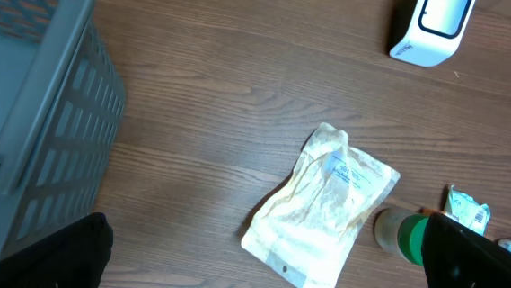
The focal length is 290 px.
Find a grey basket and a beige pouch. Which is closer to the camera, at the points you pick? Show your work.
Grey basket: at (46, 90), depth ≈ 15.7 cm
Beige pouch: at (307, 223), depth ≈ 41.3 cm
Depths: 15.7 < 41.3
Answer: grey basket
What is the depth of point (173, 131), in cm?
43.0
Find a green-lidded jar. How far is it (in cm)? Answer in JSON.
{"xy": [394, 224], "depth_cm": 40.3}
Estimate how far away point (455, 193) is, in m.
0.46
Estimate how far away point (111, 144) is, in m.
0.39
